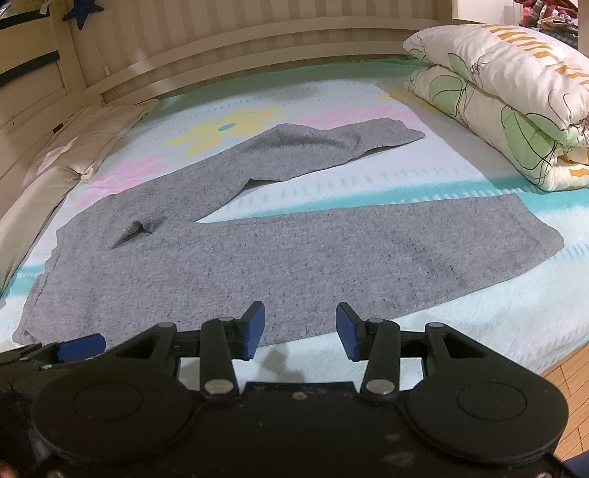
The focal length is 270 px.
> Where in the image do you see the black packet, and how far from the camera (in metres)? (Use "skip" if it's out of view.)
skip
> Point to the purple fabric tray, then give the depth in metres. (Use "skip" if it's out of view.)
skip
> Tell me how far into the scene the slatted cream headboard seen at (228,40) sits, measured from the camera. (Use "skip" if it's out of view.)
0.989 metres
